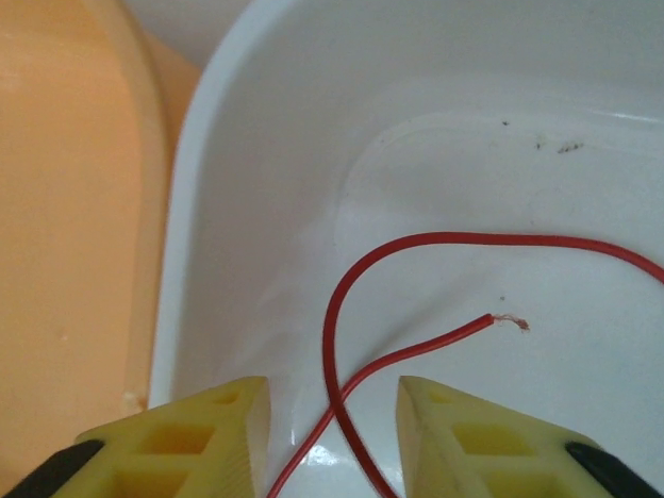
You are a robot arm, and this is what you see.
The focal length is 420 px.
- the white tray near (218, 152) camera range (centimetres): 8
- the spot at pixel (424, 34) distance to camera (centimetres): 9
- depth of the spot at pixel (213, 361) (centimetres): 10
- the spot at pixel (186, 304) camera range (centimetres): 8
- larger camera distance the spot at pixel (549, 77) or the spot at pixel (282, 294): spot at pixel (282, 294)
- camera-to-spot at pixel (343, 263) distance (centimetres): 13
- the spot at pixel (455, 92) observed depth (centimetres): 11
